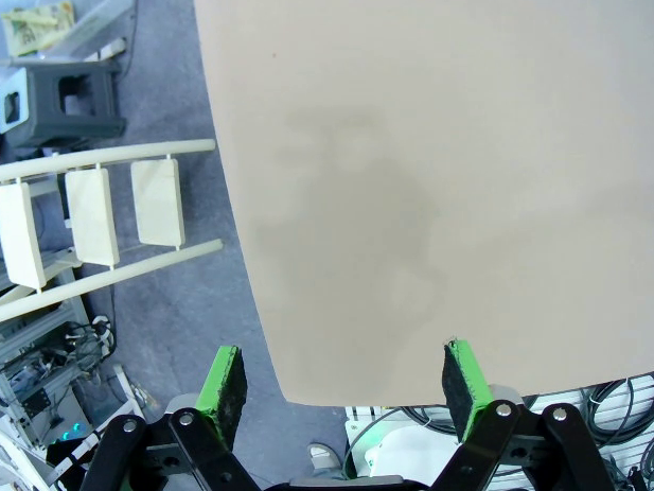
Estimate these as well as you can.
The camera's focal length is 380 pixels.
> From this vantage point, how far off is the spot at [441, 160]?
It's roughly 30.9cm from the lens.
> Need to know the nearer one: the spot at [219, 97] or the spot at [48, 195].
I'd say the spot at [219, 97].
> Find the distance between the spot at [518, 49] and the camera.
That's 26.2cm.
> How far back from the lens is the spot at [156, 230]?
About 122.6cm from the camera.
